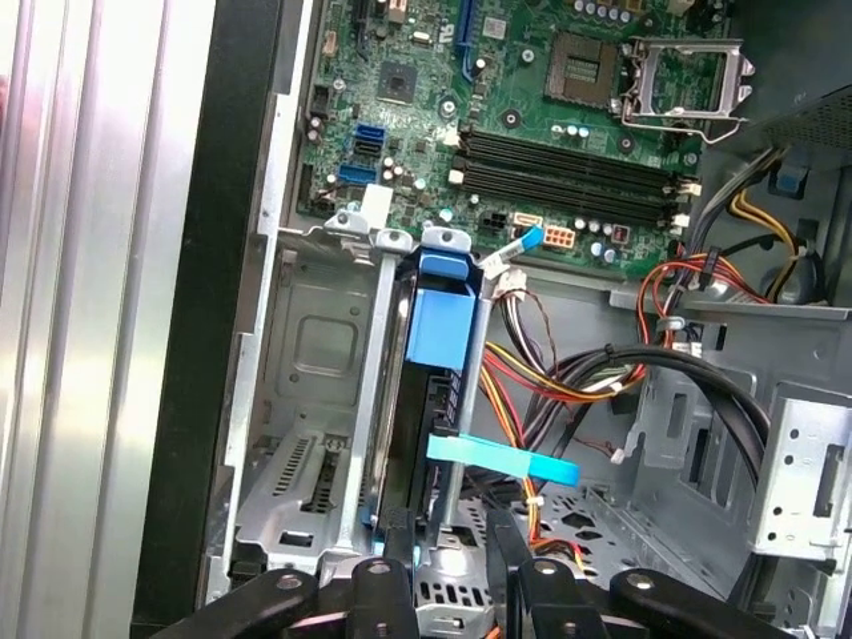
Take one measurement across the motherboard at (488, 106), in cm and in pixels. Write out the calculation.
Real size ~ 24.3 cm
Edge pixels: (314, 75), (701, 144)
Size in pixels = sqrt((701 - 314)**2 + (144 - 75)**2) = 393 px
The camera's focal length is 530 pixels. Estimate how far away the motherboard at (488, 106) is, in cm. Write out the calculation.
Distance from the camera = focal length * real size / size in pixels = 530 * 24.3 / 393 = 32.8 cm
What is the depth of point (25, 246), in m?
0.316
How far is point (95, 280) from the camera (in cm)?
32.2
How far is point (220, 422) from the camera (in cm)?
16.5
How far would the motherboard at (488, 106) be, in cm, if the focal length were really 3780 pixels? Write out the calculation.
Distance from the camera = focal length * real size / size in pixels = 3780 * 24.3 / 393 = 233.7 cm
